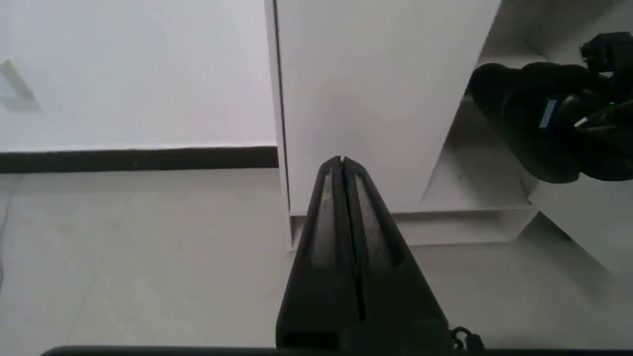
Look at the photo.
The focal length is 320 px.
What is the distance between the camera and the black slippers at (544, 118) (cm)? A rough figure will do. Leave out the unit.
34

Estimate depth: point (234, 231). [cm] A rough figure will do. Leave out the unit.
64

Depth of point (86, 244) minus depth of point (571, 43) (cm)? A rough figure will do. Leave out the unit.
15

Which sits in front relative to the camera, point (211, 176) or point (581, 78)?
point (581, 78)

